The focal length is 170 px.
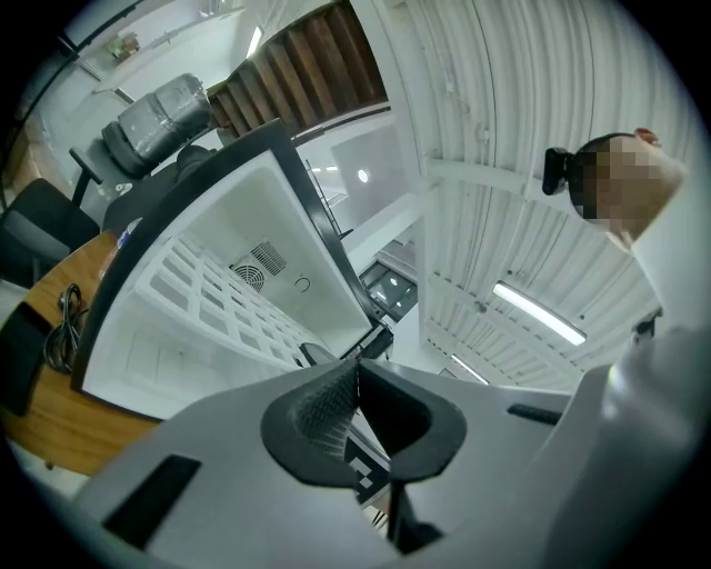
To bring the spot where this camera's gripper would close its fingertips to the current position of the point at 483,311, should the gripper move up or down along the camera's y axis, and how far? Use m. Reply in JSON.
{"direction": "down", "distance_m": 0.328}

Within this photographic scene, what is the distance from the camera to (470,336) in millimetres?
3230

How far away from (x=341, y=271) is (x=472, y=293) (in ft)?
9.50

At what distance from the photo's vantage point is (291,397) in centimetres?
6.2

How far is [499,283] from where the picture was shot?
150.4cm

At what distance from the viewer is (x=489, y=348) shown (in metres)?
2.90

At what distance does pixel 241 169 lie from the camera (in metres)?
0.11

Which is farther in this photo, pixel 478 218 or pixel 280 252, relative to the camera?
pixel 478 218

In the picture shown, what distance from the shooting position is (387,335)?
38.1 centimetres

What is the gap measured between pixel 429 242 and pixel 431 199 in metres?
0.66

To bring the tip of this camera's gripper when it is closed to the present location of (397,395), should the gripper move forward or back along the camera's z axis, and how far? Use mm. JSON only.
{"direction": "back", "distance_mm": 39}

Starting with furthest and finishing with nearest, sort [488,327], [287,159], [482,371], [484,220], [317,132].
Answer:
[482,371] → [488,327] → [317,132] → [484,220] → [287,159]

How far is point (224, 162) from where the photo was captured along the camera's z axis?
9.9cm

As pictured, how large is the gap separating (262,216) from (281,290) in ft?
0.66

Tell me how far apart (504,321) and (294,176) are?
315.5 centimetres

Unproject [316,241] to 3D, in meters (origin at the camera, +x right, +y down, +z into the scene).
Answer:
(-0.048, -0.049, 0.194)

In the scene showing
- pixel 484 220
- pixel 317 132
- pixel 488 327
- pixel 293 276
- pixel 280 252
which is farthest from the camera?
pixel 488 327

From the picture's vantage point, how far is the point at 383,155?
1930 millimetres

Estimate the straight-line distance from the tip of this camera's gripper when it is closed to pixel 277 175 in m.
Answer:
0.17

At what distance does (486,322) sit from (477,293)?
0.73 meters

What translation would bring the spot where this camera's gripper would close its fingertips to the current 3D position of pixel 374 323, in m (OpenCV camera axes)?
(0.036, 0.044, 0.281)

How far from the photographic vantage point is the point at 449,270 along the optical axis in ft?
8.35

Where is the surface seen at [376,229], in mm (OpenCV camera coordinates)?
(182, -496, 1507)

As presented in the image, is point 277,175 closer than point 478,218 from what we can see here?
Yes

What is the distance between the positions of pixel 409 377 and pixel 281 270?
15.46 inches

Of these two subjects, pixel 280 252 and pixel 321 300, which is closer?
pixel 280 252

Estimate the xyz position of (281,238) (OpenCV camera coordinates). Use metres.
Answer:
(-0.169, -0.101, 0.355)
